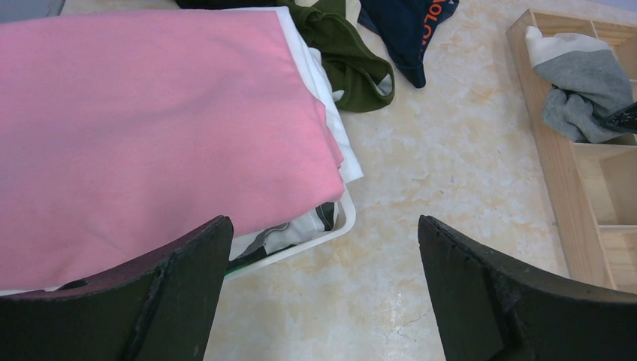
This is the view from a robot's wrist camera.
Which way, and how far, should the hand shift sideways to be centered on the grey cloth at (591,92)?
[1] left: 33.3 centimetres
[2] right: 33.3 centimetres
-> [2]
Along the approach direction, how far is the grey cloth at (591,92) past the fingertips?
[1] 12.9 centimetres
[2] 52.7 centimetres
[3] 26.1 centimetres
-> [3]
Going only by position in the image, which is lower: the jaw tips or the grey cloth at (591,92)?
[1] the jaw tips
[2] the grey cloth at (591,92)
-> [1]
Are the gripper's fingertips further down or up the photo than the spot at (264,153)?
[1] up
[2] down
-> [2]
